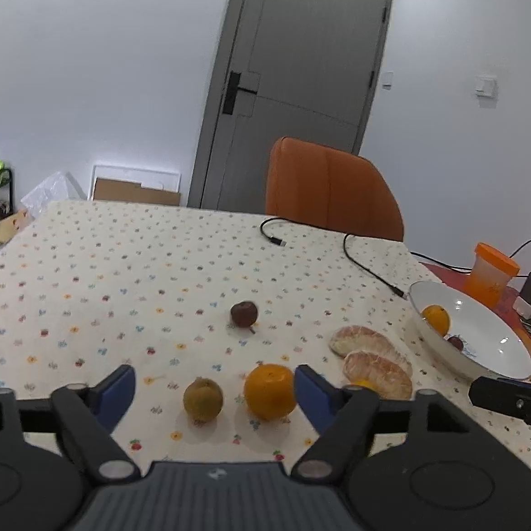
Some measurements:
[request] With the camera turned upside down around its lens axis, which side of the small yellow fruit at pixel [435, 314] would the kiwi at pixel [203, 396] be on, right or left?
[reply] right
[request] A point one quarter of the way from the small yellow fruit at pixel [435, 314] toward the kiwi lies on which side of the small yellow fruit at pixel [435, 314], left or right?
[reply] left
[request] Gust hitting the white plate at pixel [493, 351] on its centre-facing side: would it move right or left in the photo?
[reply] right
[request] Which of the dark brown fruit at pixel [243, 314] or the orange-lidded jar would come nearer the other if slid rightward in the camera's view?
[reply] the dark brown fruit
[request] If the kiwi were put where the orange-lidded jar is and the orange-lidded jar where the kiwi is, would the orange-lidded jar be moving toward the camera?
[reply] yes
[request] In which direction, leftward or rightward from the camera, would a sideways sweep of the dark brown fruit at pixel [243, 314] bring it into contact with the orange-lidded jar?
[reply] rightward
